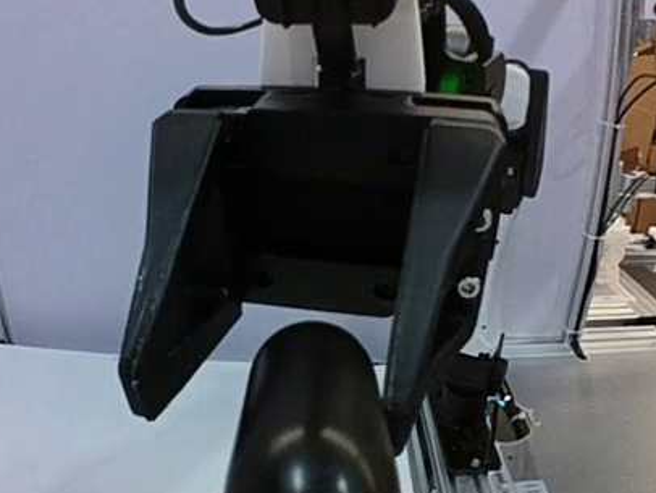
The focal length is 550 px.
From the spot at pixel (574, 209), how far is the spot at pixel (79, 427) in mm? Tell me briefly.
Around 813 mm.
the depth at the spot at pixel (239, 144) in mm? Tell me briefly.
About 153 mm from the camera.
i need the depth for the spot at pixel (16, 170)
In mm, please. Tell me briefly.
Maybe 790 mm.
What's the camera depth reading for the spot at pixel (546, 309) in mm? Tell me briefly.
Maybe 892 mm.
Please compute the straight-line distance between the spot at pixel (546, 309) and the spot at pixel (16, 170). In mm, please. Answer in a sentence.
The distance is about 916 mm.
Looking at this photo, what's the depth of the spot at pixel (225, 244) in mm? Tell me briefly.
About 155 mm.
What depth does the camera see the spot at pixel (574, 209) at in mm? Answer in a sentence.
The depth is 827 mm.
